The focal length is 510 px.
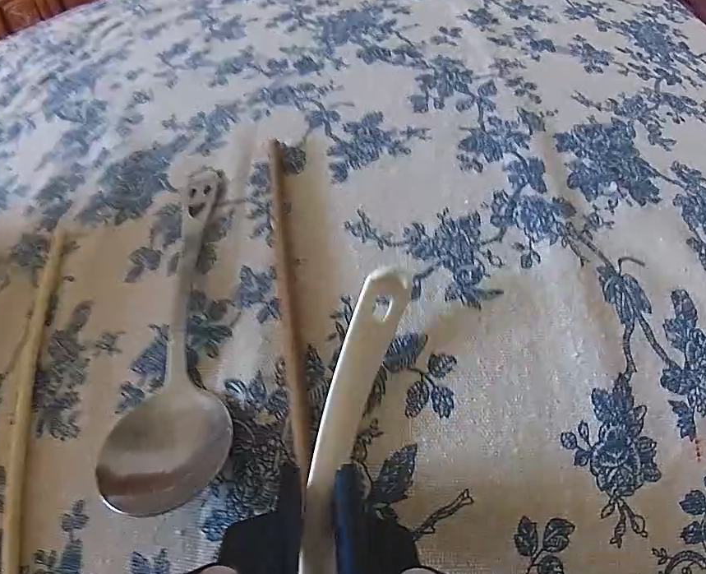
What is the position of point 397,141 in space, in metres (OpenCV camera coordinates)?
(0.021, -0.067, 0.226)

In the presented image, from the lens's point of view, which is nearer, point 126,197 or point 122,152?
point 126,197

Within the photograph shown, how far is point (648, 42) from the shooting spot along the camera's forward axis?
0.297 meters

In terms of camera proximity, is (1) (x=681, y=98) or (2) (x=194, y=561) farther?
(1) (x=681, y=98)

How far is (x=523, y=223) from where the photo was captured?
0.185m

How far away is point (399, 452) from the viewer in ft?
0.440

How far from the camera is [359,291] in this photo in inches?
6.78

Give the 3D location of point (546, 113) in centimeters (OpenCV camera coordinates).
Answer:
(9.7, -8.9, 23.3)

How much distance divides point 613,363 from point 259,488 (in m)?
0.114

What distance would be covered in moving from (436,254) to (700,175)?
0.146m

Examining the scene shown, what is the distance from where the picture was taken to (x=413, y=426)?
0.455 feet

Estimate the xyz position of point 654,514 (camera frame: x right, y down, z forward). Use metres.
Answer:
(0.085, 0.059, 0.112)

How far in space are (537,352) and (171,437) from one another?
11.2cm

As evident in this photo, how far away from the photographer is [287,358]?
0.157m

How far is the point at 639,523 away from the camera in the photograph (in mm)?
111

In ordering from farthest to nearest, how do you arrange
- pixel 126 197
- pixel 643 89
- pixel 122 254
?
pixel 643 89
pixel 126 197
pixel 122 254

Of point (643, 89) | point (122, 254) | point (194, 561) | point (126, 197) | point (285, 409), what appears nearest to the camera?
point (194, 561)

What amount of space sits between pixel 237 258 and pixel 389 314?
6.6 centimetres

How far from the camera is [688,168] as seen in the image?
202 millimetres

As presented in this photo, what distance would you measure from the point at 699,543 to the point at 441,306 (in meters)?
0.111

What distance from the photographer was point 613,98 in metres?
0.242

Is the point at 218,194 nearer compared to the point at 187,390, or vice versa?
the point at 187,390

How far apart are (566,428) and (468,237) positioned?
0.259 ft
